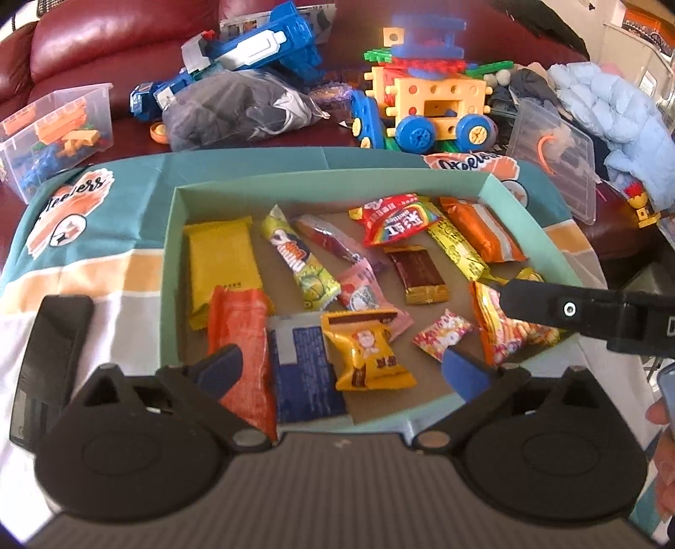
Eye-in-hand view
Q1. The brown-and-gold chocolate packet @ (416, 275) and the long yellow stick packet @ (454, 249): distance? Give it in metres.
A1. 0.058

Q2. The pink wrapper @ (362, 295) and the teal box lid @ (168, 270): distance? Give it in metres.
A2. 0.159

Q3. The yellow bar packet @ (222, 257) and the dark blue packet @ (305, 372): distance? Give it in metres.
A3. 0.122

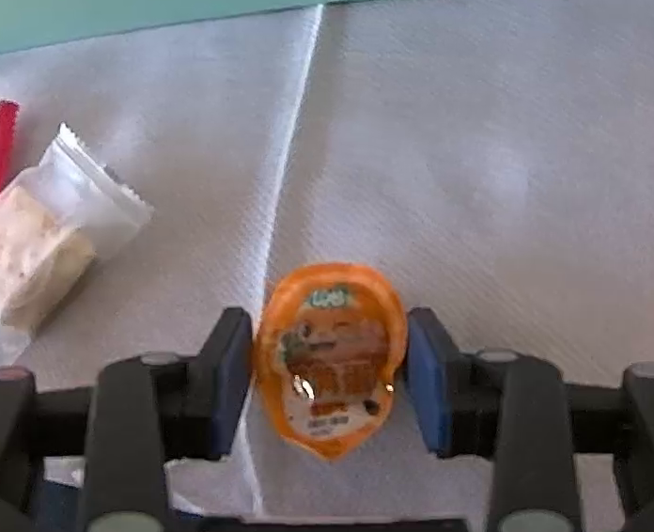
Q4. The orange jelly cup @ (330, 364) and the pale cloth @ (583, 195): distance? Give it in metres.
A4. 0.086

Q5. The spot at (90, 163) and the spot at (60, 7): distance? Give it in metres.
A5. 0.072

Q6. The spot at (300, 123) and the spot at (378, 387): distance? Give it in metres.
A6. 0.098

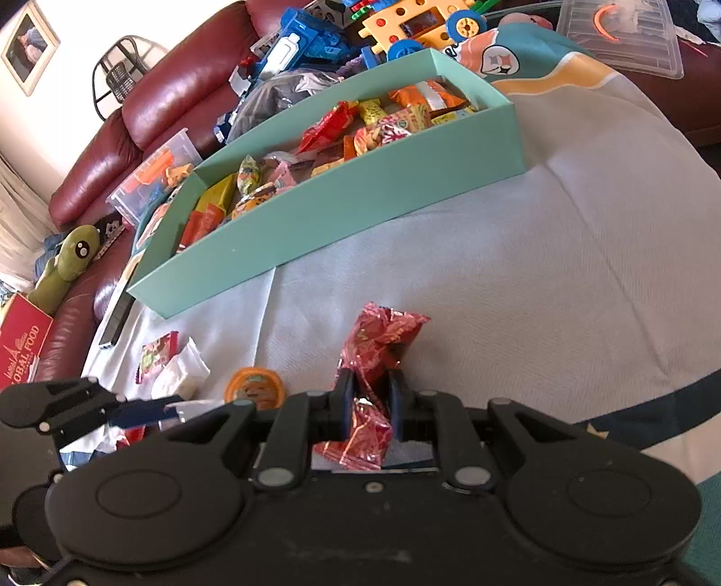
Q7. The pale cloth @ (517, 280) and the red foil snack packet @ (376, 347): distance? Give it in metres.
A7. 0.091

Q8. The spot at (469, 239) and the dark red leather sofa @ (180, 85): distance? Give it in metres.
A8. 1.263

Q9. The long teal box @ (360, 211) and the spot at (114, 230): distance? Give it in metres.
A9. 1.527

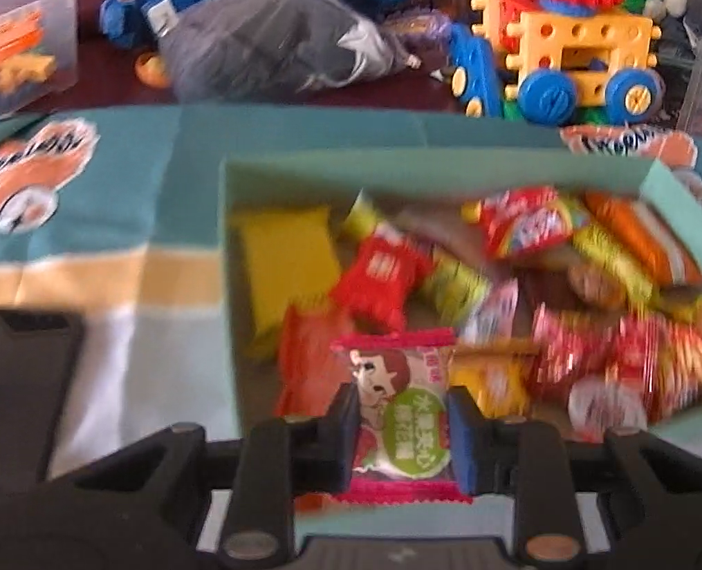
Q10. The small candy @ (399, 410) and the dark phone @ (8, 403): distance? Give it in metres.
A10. 0.242

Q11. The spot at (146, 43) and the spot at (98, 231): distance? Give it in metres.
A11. 0.488

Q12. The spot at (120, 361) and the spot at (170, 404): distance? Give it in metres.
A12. 0.043

